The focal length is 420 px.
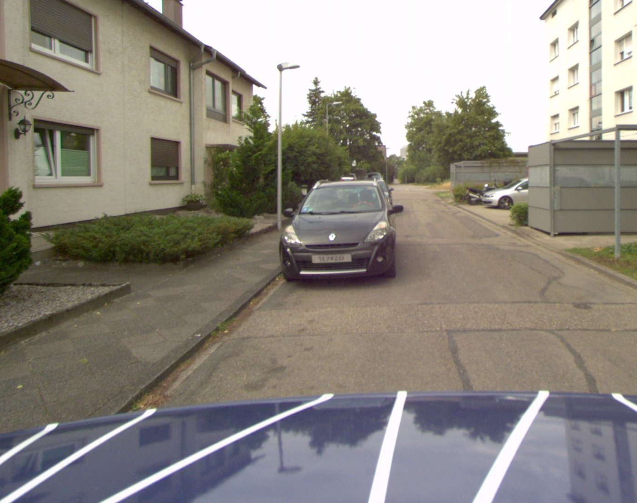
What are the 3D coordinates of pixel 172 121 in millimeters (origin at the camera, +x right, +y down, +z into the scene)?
(-4602, -4366, 14555)

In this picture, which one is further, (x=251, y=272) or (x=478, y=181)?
(x=478, y=181)

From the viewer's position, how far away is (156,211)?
14.1 metres

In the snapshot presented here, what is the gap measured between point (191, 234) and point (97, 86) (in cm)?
588

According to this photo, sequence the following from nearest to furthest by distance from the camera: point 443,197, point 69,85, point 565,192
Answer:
point 565,192 < point 69,85 < point 443,197

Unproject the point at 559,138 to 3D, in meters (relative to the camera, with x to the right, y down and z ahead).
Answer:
(17.44, -7.95, 26.68)

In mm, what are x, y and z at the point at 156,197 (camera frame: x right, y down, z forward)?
(-4729, -1763, 13992)

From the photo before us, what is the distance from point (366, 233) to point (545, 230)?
5.98 meters

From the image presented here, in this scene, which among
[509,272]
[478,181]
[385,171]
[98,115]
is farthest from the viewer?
[385,171]

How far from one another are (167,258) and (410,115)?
54.4 meters

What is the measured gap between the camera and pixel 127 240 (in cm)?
760

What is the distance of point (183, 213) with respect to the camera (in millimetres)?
15561

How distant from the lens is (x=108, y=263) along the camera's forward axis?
720 centimetres

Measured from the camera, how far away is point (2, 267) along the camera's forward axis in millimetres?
4802

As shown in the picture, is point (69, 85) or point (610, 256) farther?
point (69, 85)

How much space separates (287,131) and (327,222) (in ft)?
64.0

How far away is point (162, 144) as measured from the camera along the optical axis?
46.2ft

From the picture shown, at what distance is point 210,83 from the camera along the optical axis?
16361 mm

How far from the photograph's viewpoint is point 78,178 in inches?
441

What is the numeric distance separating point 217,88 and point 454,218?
35.6ft

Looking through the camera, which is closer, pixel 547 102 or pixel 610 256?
pixel 610 256

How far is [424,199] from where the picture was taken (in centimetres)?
2686

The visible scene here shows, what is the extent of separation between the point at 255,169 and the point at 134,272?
19.3 ft
